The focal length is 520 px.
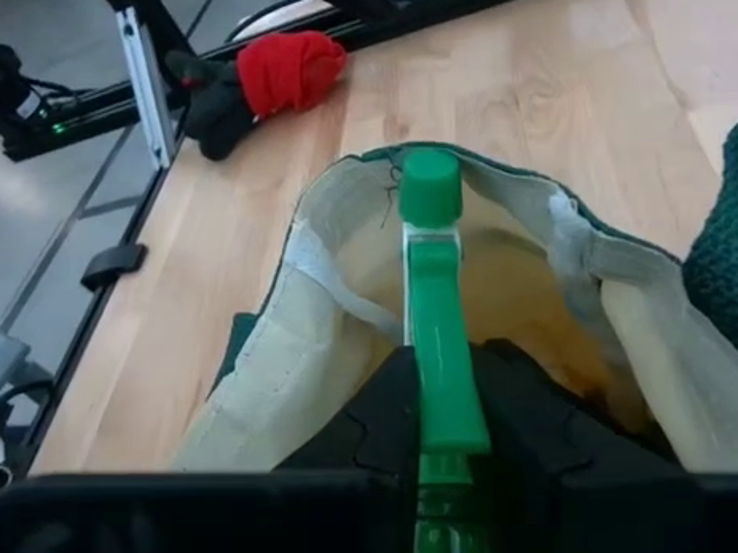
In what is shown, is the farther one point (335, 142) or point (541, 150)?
point (335, 142)

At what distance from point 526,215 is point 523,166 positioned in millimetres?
214

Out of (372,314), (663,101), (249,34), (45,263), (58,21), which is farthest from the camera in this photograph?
(58,21)

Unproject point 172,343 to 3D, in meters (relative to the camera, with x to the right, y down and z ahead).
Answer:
(-0.131, 0.045, 0.347)

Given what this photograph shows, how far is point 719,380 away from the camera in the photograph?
0.093m

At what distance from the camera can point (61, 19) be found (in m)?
3.768

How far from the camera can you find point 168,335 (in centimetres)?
35.4

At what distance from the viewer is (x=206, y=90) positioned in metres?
0.460

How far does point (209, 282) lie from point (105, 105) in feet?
1.265

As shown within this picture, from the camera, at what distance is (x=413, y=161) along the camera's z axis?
11.9 centimetres

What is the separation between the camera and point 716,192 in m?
0.262

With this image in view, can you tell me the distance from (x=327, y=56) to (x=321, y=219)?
1.188ft

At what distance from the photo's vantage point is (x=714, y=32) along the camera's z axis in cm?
33.6

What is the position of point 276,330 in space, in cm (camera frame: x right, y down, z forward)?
(-2.3, 1.3, 12.8)

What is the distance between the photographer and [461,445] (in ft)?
0.258

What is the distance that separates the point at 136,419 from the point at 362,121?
0.277m

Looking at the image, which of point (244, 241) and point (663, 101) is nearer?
point (663, 101)
